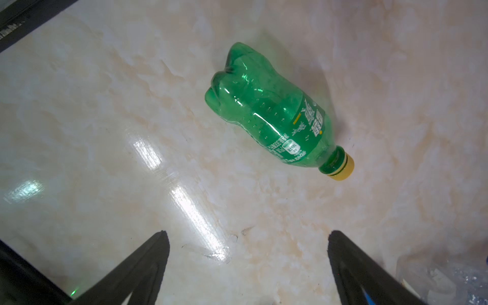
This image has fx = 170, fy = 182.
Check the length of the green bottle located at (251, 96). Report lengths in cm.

roughly 16.1 cm

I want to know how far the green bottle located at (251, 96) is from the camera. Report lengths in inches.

roughly 5.4 in

